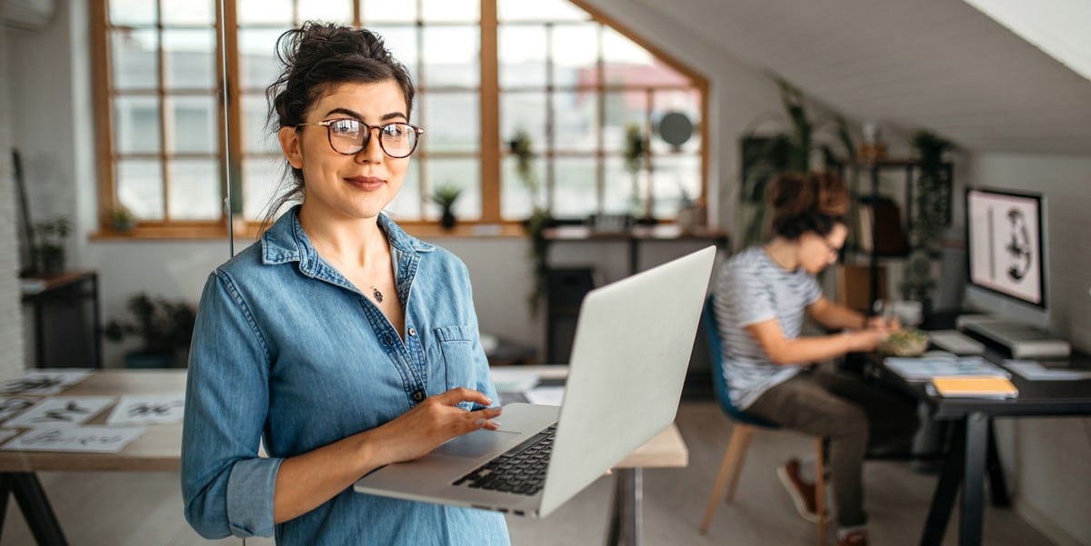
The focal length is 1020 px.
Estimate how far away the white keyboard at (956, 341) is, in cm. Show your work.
Edge pixels: (927, 333), (985, 352)
Actual size ≈ 20.6 cm
Apparent size = √((985 − 927)² + (352 − 333)²) = 61 px
Distance = focal length × actual size / apparent size = 1020 × 20.6 / 61 = 344.5 cm
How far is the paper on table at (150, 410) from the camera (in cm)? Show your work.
Edge pixels: (111, 411), (184, 408)
Actual size ≈ 11.9 cm
Apparent size = √((184 − 111)² + (411 − 408)²) = 73 px
Distance = focal length × actual size / apparent size = 1020 × 11.9 / 73 = 166.3 cm
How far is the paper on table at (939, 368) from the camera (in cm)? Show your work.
Edge pixels: (883, 360), (1010, 376)
Actual size ≈ 38.6 cm
Apparent size = √((1010 − 883)² + (376 − 360)²) = 128 px
Distance = focal length × actual size / apparent size = 1020 × 38.6 / 128 = 307.6 cm
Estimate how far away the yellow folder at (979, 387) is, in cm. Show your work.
Edge pixels: (931, 387), (1016, 387)
Actual size ≈ 23.3 cm
Apparent size = 1016 − 931 = 85 px
Distance = focal length × actual size / apparent size = 1020 × 23.3 / 85 = 279.6 cm
